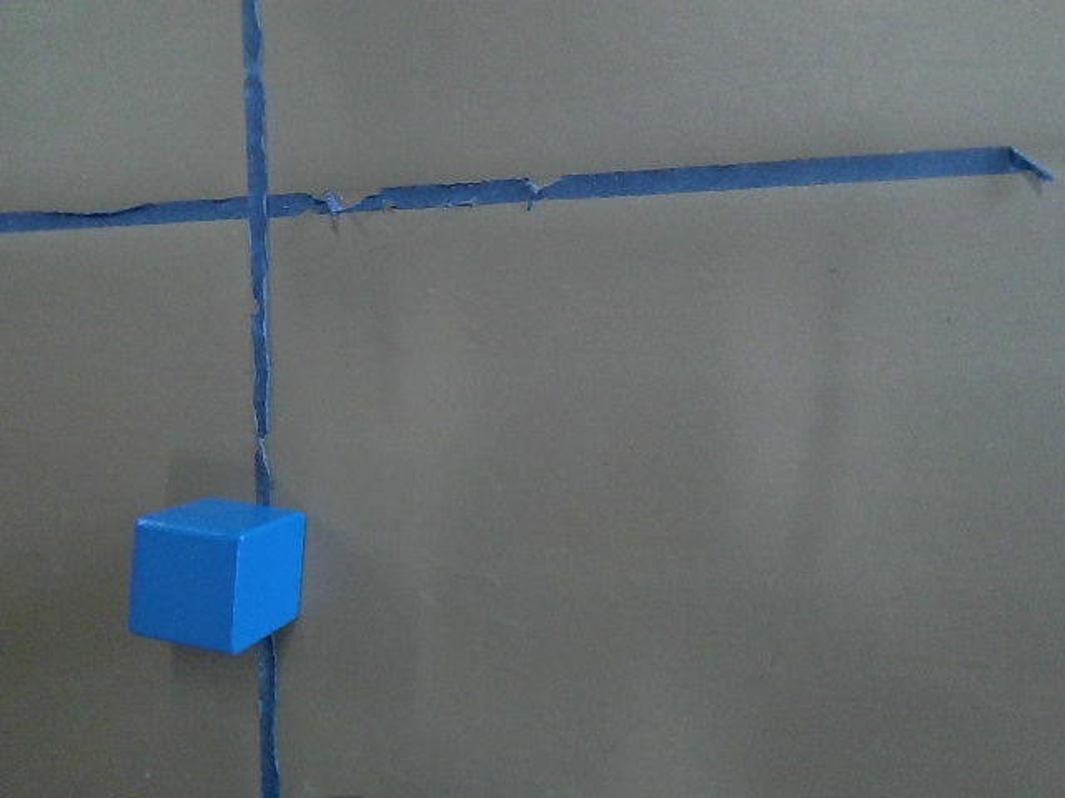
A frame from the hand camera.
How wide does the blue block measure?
~0.067 metres
